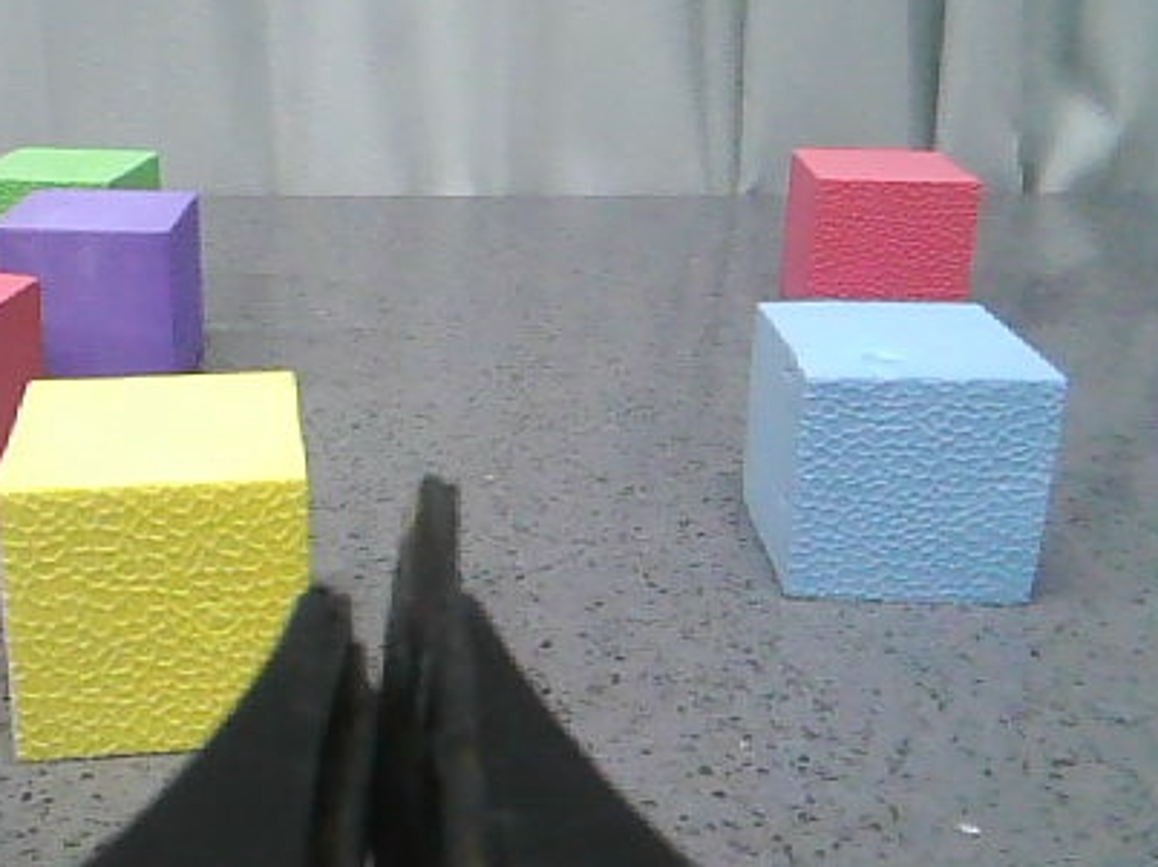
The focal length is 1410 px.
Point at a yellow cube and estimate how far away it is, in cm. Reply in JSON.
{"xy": [148, 493], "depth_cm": 26.9}
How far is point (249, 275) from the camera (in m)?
0.63
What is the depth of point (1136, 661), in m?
0.33
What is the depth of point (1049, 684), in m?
0.32
